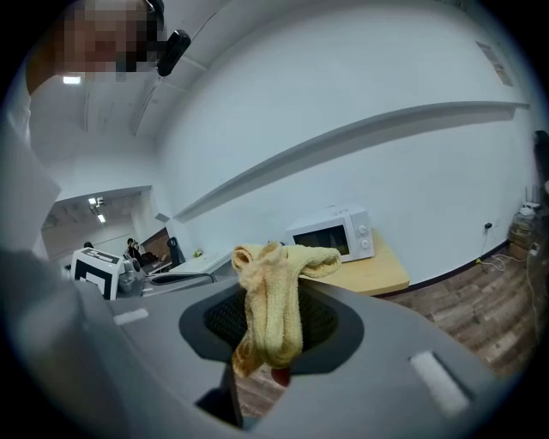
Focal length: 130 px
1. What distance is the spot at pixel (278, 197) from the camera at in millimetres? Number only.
1163
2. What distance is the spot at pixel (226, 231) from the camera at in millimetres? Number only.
1554
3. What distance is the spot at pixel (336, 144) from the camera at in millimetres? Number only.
863
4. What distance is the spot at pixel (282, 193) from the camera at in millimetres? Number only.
1139
